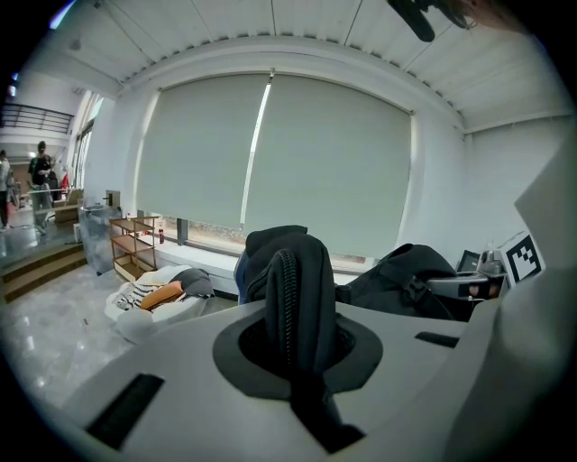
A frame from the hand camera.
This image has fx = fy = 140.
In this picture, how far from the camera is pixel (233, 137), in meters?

1.142 m

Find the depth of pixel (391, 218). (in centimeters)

130.7 cm

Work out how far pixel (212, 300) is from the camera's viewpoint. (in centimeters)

120.9 cm

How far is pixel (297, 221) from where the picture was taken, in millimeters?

1308 mm

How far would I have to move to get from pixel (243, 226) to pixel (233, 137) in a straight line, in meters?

0.909 m

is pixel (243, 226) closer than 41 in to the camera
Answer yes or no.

No

